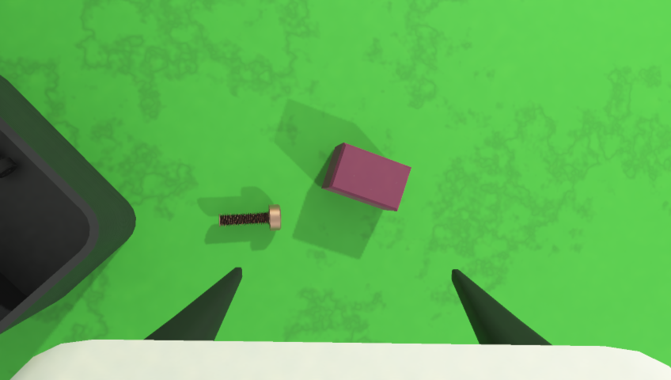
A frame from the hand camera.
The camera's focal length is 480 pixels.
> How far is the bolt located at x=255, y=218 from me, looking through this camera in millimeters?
~274 millimetres
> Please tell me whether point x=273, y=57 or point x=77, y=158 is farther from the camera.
point x=273, y=57
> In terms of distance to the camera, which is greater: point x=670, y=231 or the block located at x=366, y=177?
point x=670, y=231
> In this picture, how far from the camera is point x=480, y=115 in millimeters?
~313 millimetres
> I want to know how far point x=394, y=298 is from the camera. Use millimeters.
~300 millimetres
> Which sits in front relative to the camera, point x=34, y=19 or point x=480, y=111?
point x=34, y=19
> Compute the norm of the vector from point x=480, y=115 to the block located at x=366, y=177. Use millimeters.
~98 millimetres
